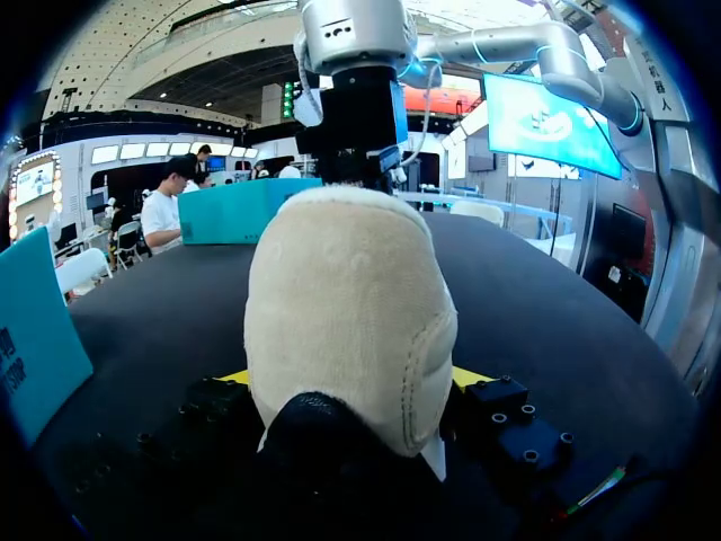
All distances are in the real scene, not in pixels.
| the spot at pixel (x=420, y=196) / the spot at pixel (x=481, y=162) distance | 4.20 meters |
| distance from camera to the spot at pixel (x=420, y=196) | 2.12 meters |
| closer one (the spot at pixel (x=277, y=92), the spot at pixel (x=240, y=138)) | The spot at pixel (x=277, y=92) |
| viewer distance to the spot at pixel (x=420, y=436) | 0.06 meters |
